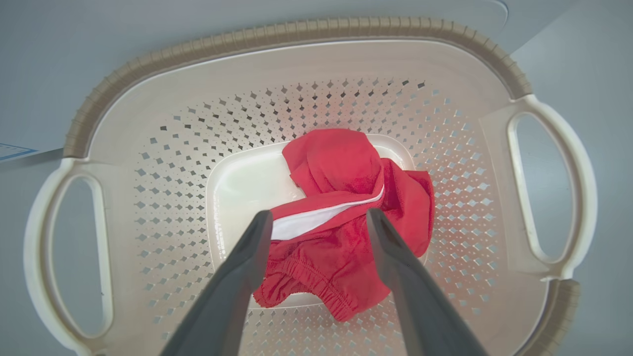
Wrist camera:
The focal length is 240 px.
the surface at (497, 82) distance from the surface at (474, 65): 1.7cm
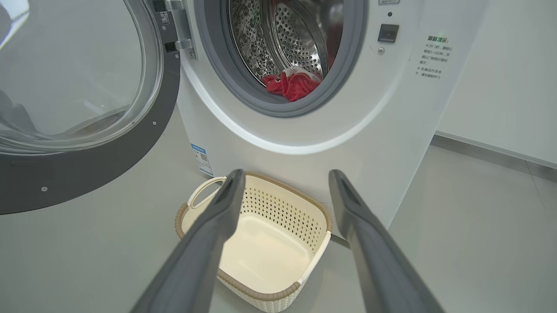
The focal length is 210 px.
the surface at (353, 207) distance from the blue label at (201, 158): 63.6cm
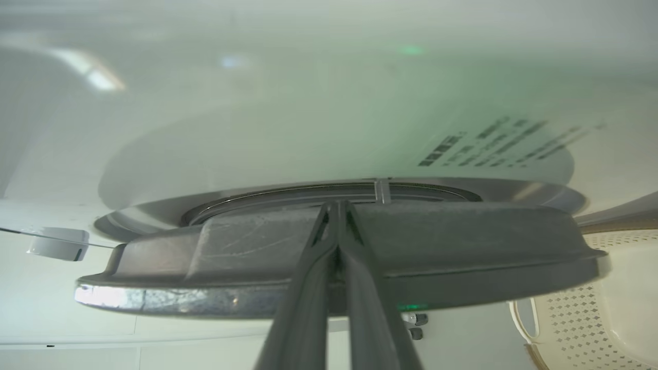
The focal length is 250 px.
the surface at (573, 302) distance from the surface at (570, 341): 5.6cm
